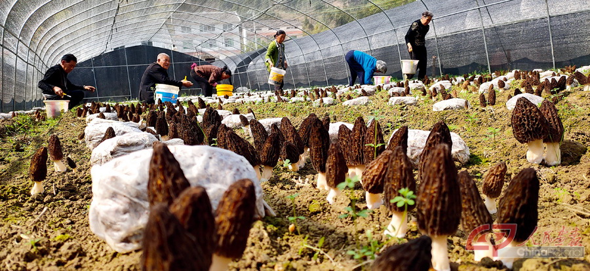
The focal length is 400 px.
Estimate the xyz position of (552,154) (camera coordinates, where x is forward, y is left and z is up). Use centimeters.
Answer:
(304, -198, -15)

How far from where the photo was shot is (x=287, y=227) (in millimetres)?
2170

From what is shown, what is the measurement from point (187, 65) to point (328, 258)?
1205 inches

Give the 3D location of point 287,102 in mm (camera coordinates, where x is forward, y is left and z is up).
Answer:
(8828, 168, 737)

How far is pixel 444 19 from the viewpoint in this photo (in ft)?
51.8

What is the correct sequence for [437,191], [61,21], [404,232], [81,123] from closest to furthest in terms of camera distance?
[437,191]
[404,232]
[81,123]
[61,21]

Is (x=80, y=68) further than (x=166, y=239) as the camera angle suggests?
Yes

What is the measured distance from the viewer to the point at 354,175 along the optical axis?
2984 millimetres

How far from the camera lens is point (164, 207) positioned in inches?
43.8

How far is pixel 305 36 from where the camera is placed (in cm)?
2294

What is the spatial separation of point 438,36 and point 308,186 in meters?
15.0

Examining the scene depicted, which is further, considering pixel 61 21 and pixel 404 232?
pixel 61 21

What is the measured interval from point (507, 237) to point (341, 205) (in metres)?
0.99

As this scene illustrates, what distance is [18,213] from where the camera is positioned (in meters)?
2.56

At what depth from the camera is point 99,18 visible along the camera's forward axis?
18172 mm

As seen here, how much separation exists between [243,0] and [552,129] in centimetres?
1710

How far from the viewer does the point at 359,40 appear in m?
19.5

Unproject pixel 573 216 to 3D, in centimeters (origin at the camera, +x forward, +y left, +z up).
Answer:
(218, -153, -45)

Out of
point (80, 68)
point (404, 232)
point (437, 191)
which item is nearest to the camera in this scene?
point (437, 191)

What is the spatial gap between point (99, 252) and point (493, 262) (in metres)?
1.82

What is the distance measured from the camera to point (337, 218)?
2334mm

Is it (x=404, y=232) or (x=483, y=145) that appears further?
(x=483, y=145)

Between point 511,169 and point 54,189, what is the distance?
3.49 m
